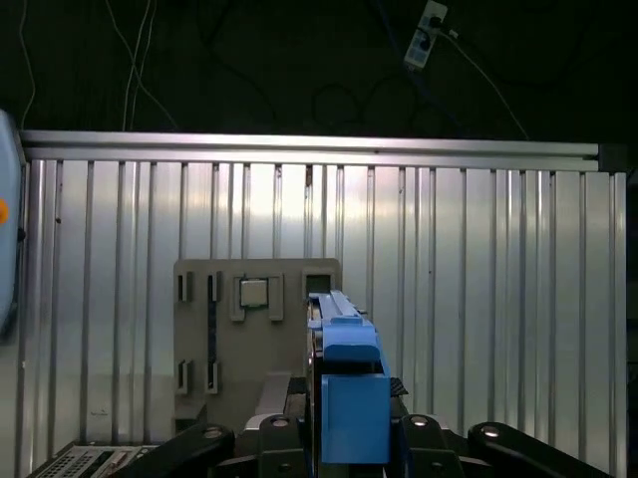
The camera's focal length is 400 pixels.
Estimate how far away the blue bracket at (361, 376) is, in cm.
11.9
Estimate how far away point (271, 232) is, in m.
0.51
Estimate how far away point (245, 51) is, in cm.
134.5
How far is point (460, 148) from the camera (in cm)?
51.1
